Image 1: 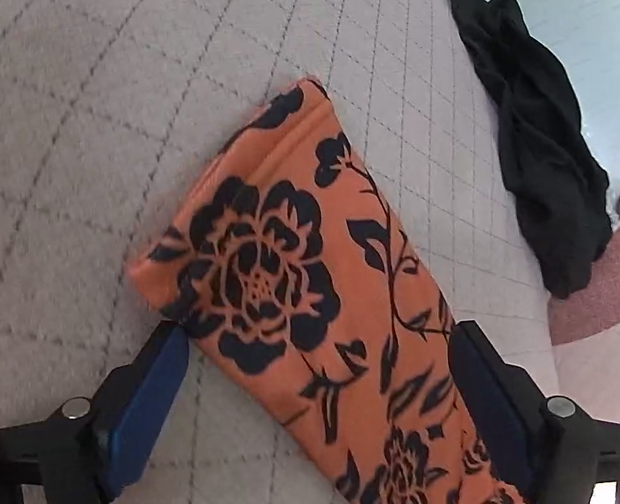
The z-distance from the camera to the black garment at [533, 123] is 0.377 meters.
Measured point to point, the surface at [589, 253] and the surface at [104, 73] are 0.497 meters apart.
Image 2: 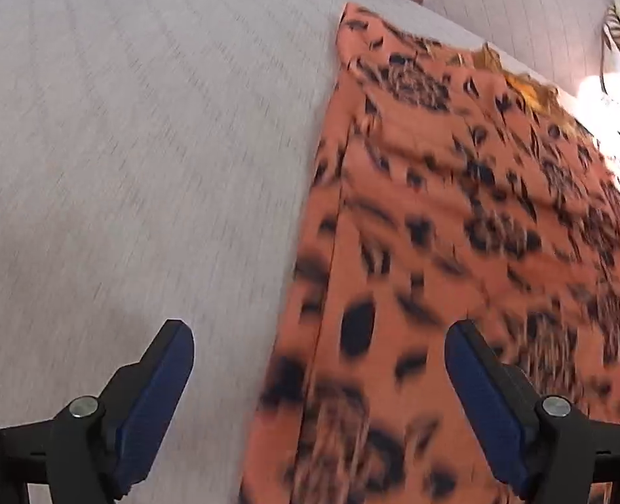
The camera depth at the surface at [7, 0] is 0.223 meters.
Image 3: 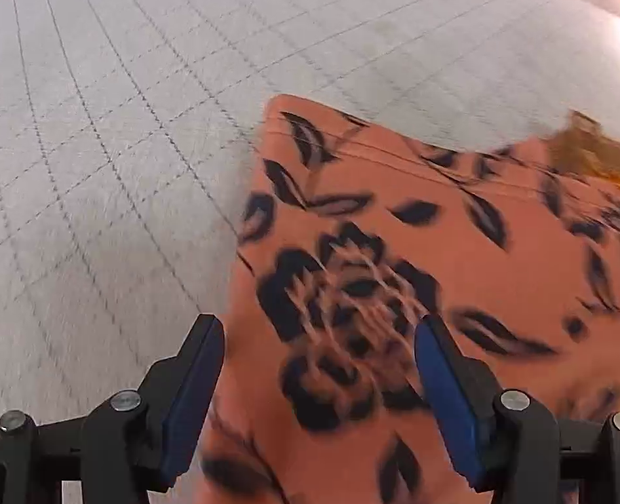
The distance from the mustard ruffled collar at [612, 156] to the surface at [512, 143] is 0.077 meters.
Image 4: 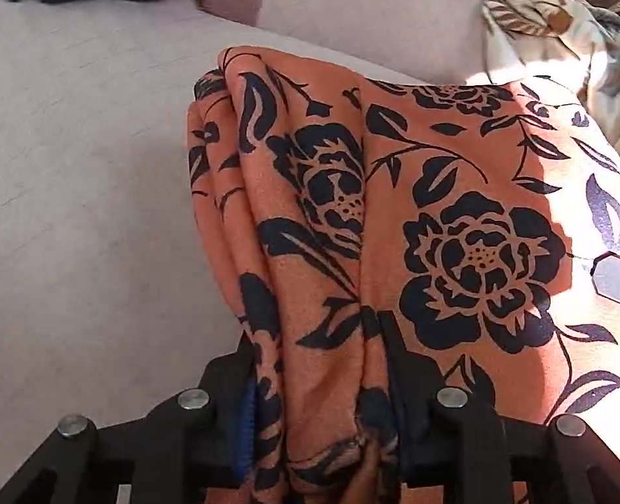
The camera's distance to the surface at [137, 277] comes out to 0.229 meters.
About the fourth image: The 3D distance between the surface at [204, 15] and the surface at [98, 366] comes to 0.416 meters.
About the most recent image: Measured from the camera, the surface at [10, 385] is 0.162 meters away.
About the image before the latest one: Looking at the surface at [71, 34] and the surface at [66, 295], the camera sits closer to the surface at [66, 295].
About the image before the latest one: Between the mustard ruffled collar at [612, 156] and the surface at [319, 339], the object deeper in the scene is the mustard ruffled collar at [612, 156].
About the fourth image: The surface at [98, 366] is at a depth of 0.192 meters.
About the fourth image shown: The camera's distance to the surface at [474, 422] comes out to 0.069 meters.
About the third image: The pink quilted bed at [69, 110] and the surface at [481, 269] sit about 0.237 meters from each other.
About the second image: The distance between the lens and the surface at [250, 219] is 0.203 meters.
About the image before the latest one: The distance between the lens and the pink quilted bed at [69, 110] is 0.199 meters.
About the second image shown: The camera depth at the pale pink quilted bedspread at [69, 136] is 0.187 meters.
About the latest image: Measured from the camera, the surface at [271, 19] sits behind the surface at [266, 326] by 0.389 meters.
